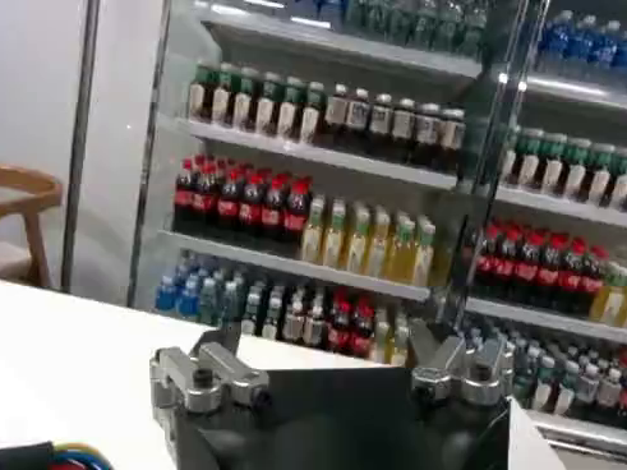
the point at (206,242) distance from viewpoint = 4.4 ft
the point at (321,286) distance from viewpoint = 5.2 ft
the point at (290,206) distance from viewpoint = 4.4 ft
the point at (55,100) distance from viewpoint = 6.3 ft
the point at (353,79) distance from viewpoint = 5.2 ft
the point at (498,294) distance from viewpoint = 4.5 ft
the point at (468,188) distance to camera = 4.0 ft
